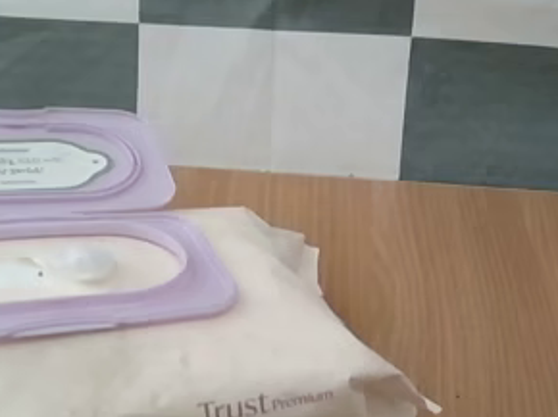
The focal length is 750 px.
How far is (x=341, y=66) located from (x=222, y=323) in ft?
0.807

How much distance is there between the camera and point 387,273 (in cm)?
36.0

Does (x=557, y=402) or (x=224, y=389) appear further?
(x=557, y=402)

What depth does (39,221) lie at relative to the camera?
253mm

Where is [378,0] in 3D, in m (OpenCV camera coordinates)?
(0.054, -0.112, 0.414)

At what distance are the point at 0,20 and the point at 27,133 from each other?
17.2cm

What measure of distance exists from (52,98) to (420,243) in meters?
0.231

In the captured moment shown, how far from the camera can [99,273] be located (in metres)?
0.227

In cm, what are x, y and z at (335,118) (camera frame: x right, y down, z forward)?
(3.3, -5.1, 43.6)

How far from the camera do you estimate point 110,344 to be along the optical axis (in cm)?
20.3

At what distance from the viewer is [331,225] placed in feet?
1.294

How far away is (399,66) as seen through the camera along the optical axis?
1.391 feet

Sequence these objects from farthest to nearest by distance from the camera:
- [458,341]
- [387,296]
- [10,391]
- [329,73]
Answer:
[329,73] > [387,296] > [458,341] > [10,391]

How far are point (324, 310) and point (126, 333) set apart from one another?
0.062m

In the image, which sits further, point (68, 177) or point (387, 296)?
point (387, 296)

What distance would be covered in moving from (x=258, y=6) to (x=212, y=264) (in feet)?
0.746

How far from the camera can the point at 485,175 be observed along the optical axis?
43.7cm

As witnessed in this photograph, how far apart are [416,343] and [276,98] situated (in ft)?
0.590

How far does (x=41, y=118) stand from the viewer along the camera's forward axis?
12.05 inches

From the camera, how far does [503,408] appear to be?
11.19 inches

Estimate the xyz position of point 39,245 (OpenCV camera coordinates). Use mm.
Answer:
(-78, 12, 242)

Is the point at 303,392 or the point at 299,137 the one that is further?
the point at 299,137

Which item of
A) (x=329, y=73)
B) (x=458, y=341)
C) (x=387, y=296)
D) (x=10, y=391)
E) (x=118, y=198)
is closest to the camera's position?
(x=10, y=391)
